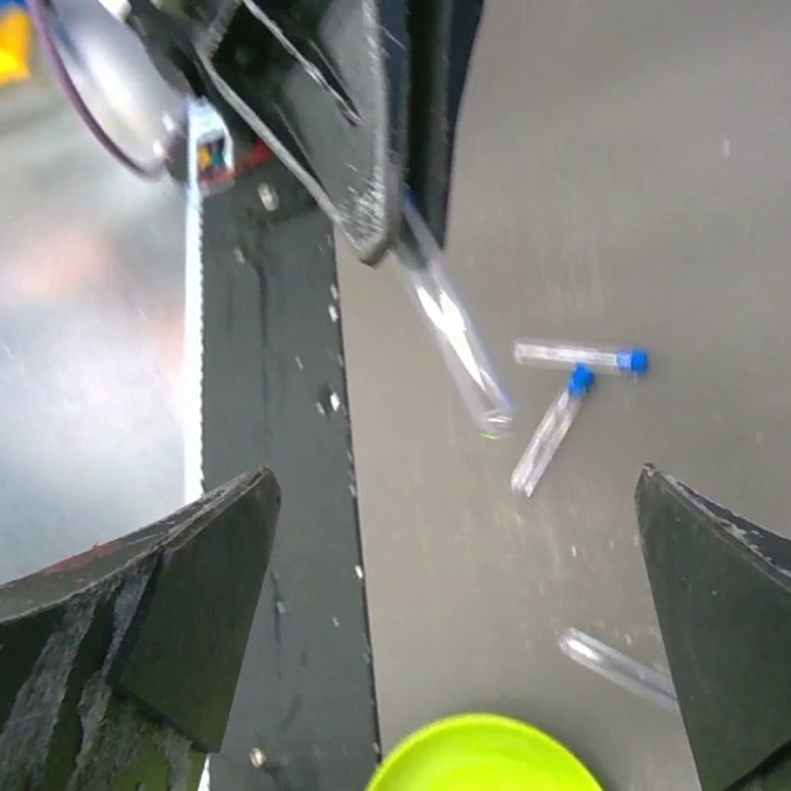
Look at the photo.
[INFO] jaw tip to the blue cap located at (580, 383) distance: 26.1 centimetres
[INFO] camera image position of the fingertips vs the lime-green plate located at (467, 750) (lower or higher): higher
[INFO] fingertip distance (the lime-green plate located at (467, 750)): 27.2 centimetres
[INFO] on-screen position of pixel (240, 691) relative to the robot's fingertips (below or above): below
